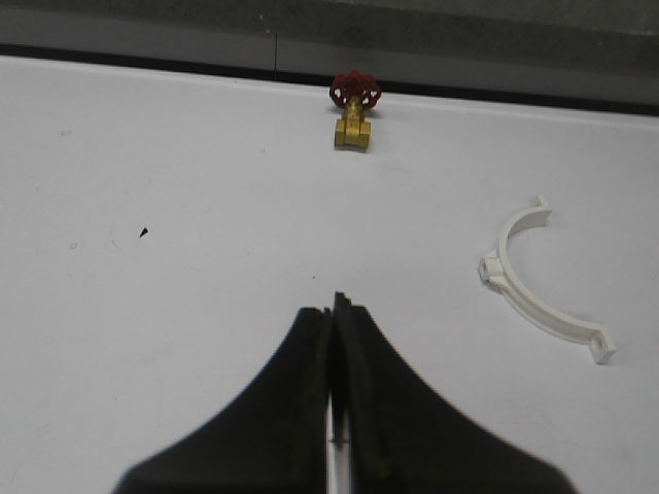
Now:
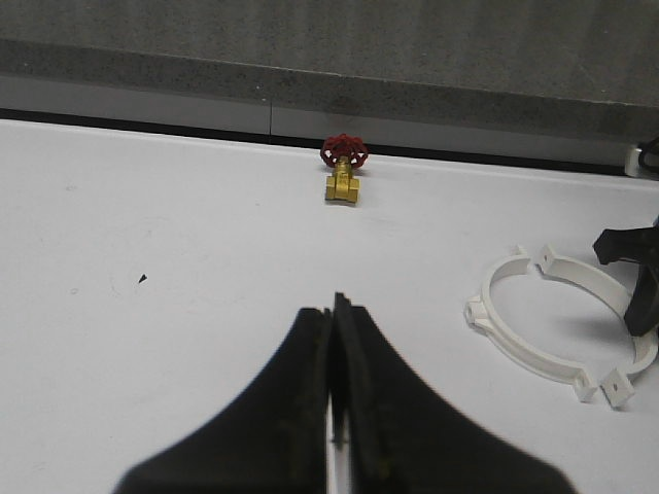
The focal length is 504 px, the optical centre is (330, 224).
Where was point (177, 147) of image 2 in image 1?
[177, 85]
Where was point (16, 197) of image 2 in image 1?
[10, 142]
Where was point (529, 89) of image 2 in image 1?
[562, 18]
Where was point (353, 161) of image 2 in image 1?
[365, 101]
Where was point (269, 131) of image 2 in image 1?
[274, 66]
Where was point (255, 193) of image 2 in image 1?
[260, 138]
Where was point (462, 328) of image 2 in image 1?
[476, 286]
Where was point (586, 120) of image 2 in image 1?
[622, 55]
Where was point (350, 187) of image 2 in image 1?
[361, 132]
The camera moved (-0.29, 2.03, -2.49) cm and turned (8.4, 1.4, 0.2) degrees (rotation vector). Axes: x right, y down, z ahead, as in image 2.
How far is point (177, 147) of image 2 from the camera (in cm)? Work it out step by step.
Match in image 1: (177, 85)
Lens distortion: small
Corrected for the turn = (177, 85) rotated by (-8.4, -1.4, -0.2) degrees = (168, 162)
Parallax in y = 162 - 147 = 15 px
Pixels from centre = 162 - 224 = -62 px
Depth = (focal length × move down - pixels from centre × move ahead) / parallax = (504 × 2.03 - (-62) × (-2.49)) / 15 = (1023.12 - 154.38) / 15 = 868.74 / 15 = 57.9 cm
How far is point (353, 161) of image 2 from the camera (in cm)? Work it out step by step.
Match in image 1: (365, 101)
Lens distortion: small
Corrected for the turn = (365, 101) rotated by (-8.4, -1.4, -0.2) degrees = (352, 177)
Parallax in y = 177 - 161 = 16 px
Pixels from centre = 177 - 224 = -47 px
Depth = (focal length × move down - pixels from centre × move ahead) / parallax = (504 × 2.03 - (-47) × (-2.49)) / 16 = (1023.12 - 117.03) / 16 = 906.09 / 16 = 56.6 cm
